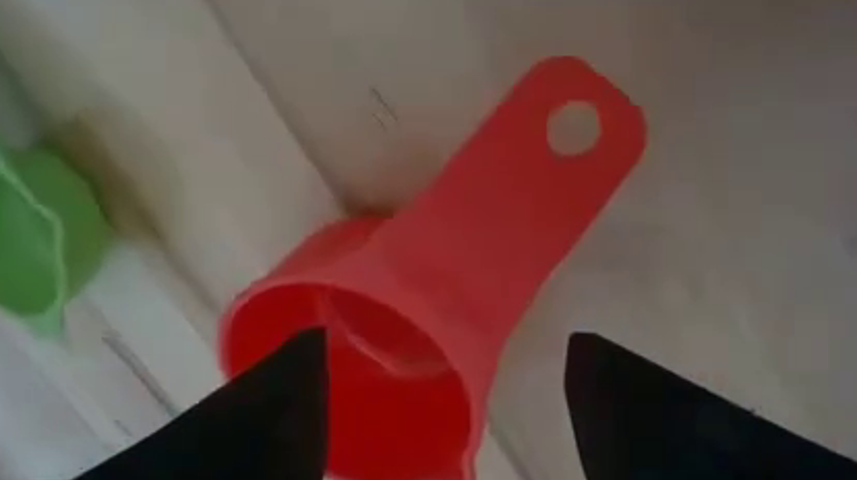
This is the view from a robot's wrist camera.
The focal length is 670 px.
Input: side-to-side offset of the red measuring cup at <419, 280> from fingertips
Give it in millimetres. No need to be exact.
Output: I'd say 7 millimeters to the left.
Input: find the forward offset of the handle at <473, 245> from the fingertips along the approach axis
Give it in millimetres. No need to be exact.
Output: 30 millimeters ahead.
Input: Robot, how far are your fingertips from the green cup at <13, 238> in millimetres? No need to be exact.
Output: About 186 millimeters.
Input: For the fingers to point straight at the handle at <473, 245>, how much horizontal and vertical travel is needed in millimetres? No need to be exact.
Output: Roughly 4 millimeters to the right and 11 millimeters up.
